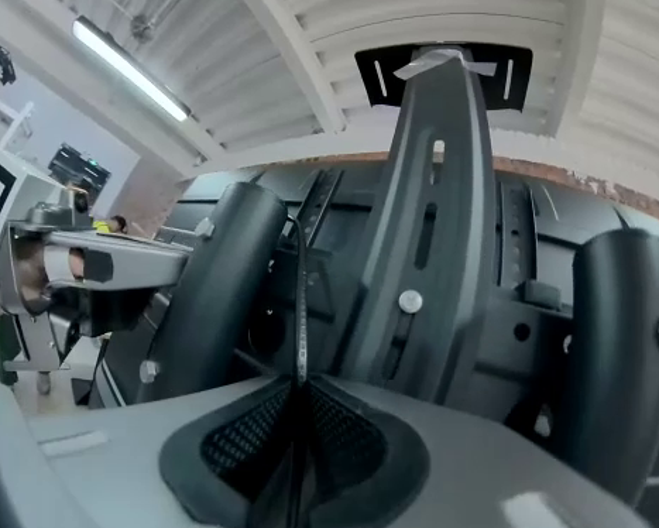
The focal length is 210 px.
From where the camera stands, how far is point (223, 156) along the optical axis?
2097mm

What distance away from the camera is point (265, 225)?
0.126m

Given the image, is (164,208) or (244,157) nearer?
(244,157)

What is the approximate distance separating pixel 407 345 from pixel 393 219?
0.241 feet

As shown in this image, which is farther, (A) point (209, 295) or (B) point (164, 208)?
(B) point (164, 208)

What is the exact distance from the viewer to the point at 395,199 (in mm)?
135

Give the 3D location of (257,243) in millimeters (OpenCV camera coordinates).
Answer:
(-43, -12, 122)

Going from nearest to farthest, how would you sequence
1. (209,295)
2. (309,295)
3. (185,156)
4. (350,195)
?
(209,295) < (309,295) < (350,195) < (185,156)

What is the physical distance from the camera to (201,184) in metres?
0.493

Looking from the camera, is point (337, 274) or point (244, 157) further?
point (244, 157)

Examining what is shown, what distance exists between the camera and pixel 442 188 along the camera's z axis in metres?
0.126

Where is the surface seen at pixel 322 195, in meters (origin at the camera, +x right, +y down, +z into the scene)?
(-0.009, -0.096, 0.292)

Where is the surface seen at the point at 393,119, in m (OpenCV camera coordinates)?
(0.454, -0.997, 1.322)

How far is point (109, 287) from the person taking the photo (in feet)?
0.308

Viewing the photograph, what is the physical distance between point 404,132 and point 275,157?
1.716 metres

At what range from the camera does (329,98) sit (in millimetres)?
1247

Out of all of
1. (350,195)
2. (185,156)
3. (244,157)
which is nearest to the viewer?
(350,195)

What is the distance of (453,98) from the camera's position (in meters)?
0.150

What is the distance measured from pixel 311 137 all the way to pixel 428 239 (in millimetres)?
1763

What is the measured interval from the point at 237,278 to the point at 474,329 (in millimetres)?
127

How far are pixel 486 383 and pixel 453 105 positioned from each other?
20.2 cm

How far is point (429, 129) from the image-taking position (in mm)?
146

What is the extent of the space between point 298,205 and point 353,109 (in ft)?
4.893
